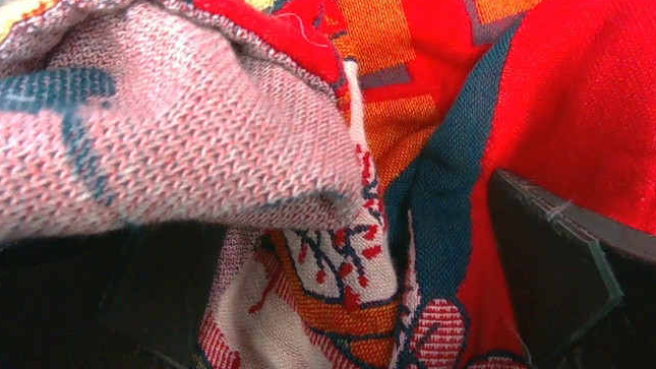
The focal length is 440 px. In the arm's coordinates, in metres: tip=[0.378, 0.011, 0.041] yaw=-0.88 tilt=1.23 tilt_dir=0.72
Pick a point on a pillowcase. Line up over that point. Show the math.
Pillowcase: at (567, 64)
Spot straight below the gripper: (359, 180)
Gap right in the picture ~ 0.062 m
Gap up in the picture ~ 0.024 m
Picture right, in the arm's axes = (cos(yaw), sin(yaw)) = (cos(-0.88), sin(-0.88)) = (0.637, -0.771)
Picture up, in the arm's axes = (-sin(yaw), cos(yaw)) = (0.771, 0.637)
Move = gap right * picture right + gap up * picture up = 0.062 * (0.637, -0.771) + 0.024 * (0.771, 0.637) = (0.058, -0.033) m
New position = tip + move = (0.378, 0.011) + (0.058, -0.033) = (0.436, -0.022) m
Length of the move = sqrt(0.058**2 + (-0.033)**2) = 0.067 m
Lined up before moving (within 0.02 m)? 0.067 >= 0.02, so no
